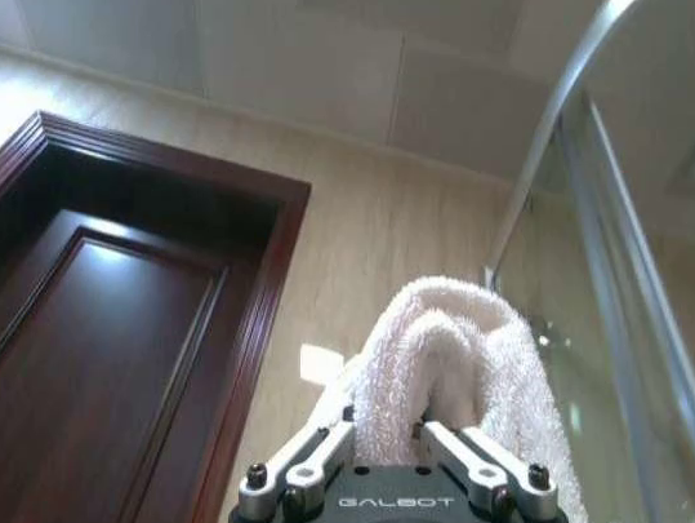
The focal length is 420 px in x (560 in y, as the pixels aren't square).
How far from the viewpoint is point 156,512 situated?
2.734 ft

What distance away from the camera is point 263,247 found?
4.078ft

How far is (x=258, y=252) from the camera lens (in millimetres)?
1239

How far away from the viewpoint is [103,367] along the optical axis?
1.001 metres

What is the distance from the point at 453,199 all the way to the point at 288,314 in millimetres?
610

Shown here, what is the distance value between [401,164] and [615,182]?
30.33 inches

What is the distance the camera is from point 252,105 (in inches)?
54.85

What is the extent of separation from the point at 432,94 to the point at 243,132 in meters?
0.602

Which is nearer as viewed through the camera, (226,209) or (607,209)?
(607,209)

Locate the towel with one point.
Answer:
(440, 359)

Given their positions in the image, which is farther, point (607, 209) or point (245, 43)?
point (245, 43)

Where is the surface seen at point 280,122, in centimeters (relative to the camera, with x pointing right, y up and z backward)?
(-22.0, 34.4, -140.9)

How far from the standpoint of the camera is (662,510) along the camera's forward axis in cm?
41.3

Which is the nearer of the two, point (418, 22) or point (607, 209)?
point (607, 209)

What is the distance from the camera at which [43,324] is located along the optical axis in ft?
3.448

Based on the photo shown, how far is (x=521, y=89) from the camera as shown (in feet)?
3.930

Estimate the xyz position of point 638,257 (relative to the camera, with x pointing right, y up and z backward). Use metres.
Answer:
(0.400, 0.004, -0.561)

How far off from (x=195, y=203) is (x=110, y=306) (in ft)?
1.002
